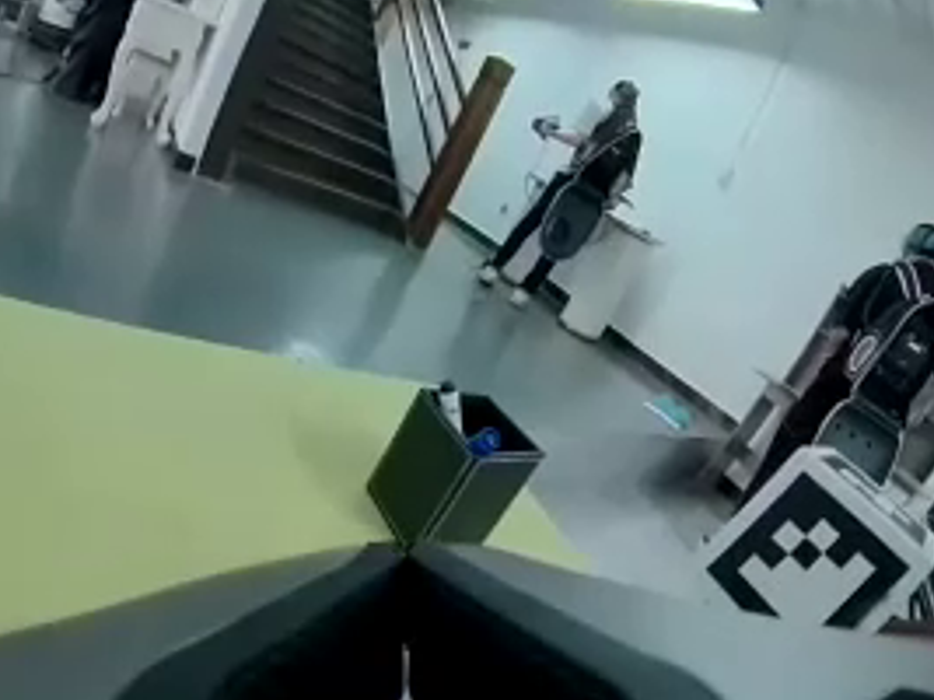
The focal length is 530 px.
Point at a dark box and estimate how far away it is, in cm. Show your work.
Location: (432, 488)
Edges: (396, 439), (500, 509)
Span in the image = sqrt((500 - 396)^2 + (509 - 439)^2) = 125 px
Actual span ≈ 10.6 cm
Distance from the camera = focal length * actual span / span in the image = 530 * 10.6 / 125 = 44.9 cm
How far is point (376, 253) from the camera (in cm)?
276.1
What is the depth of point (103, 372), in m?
0.430
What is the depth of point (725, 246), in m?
2.881
